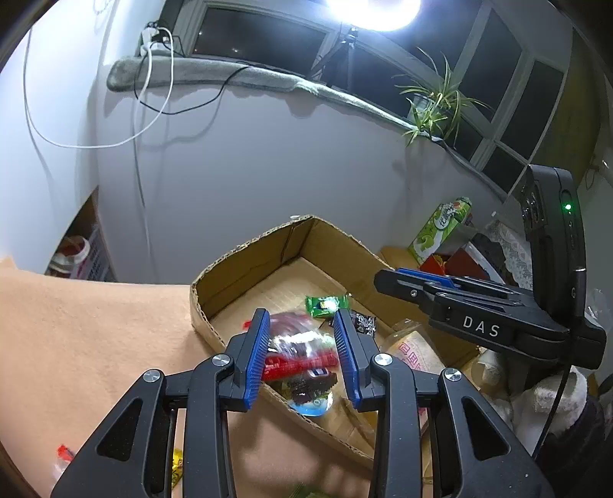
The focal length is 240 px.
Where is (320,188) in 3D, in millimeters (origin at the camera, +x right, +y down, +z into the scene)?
(48, -179, 623)

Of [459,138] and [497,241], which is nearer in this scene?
[497,241]

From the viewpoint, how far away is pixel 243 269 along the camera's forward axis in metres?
0.20

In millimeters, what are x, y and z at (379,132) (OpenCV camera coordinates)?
(202, -318, 531)

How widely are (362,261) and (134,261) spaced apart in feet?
2.39

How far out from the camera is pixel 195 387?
2.39 inches

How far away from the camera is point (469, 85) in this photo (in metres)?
1.03

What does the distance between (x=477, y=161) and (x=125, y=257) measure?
2.48 meters

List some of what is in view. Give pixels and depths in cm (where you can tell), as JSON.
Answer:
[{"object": "red-and-clear packet", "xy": [299, 345]}, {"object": "desk", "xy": [96, 326]}, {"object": "cardboard box", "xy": [249, 276], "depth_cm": 22.0}, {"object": "jelly cup", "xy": [312, 406], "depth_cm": 14.7}, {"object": "yellow sweet", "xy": [176, 460]}]

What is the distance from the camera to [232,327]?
0.638 ft

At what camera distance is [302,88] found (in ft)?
1.33

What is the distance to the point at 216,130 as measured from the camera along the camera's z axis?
445mm

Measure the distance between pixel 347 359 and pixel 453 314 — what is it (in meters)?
0.06

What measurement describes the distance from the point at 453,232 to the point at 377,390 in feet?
2.86

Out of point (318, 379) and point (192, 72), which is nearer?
point (318, 379)

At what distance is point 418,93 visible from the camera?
53.5 centimetres

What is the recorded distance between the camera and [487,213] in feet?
2.91

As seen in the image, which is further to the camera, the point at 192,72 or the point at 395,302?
the point at 192,72
